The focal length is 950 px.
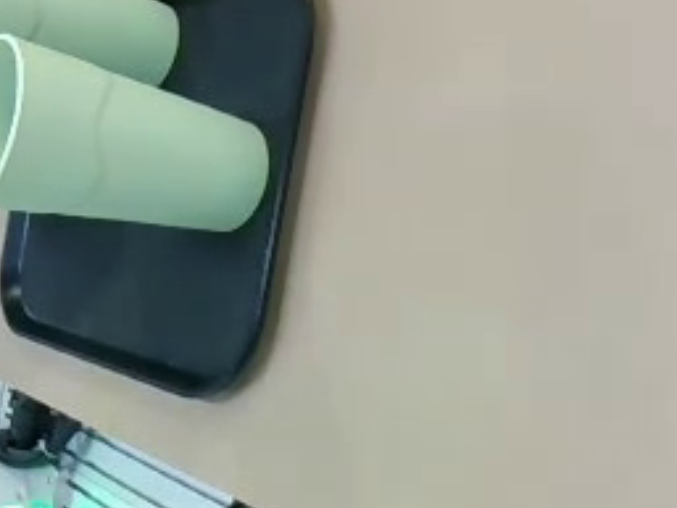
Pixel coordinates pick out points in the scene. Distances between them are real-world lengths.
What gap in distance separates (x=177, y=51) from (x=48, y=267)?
0.671ft

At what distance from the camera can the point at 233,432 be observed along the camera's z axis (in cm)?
52.5

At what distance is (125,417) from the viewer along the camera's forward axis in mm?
606

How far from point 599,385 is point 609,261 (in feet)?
0.16

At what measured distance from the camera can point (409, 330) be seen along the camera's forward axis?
44.6cm

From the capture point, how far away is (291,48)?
1.765 ft

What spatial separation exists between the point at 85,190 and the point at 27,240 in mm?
310

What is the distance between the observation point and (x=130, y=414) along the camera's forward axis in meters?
0.60

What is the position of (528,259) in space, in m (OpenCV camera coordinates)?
(0.081, 0.001, 0.404)

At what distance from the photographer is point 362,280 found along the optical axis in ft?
1.55

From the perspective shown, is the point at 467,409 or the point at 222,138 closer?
the point at 467,409

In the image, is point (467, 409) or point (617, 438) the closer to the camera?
point (617, 438)

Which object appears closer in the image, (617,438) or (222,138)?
(617,438)

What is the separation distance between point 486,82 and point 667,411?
6.77 inches

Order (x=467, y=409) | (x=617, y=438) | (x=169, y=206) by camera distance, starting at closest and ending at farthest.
(x=617, y=438)
(x=467, y=409)
(x=169, y=206)

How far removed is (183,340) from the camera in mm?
573

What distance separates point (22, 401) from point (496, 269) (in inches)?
27.30

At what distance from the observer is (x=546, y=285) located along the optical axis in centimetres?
39.5

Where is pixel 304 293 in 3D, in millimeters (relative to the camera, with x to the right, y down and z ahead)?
(-18, 21, 501)

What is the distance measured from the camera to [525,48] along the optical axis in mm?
420

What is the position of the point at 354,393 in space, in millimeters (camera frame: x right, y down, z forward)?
(8, 68, 464)

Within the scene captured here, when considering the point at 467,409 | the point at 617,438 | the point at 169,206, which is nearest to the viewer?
the point at 617,438

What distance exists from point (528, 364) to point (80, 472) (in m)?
0.64
